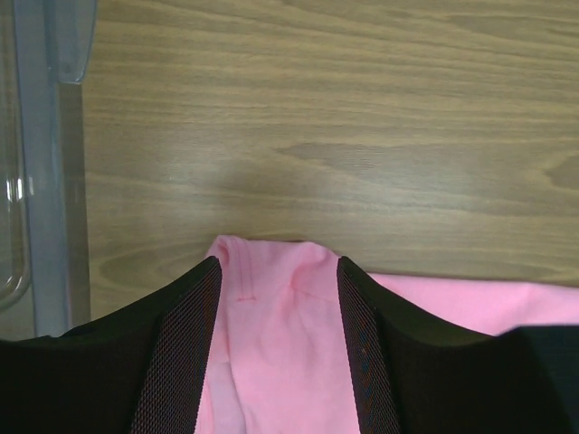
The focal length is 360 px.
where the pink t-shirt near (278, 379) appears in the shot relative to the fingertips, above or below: Below.
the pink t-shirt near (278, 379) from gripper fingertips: 11.5 centimetres.
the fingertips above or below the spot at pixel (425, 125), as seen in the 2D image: Below.
